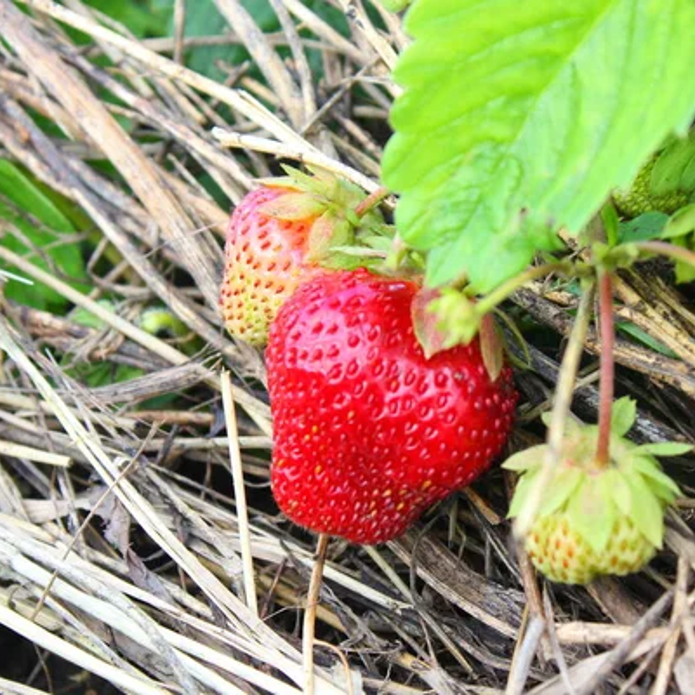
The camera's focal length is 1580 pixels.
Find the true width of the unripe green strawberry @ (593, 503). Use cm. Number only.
2.4

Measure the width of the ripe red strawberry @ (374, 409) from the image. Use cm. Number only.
3.9

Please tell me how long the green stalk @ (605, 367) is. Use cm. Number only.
2.9

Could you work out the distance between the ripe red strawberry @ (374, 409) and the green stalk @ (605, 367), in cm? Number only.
4.0

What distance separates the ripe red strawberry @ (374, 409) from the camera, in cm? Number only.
25.0

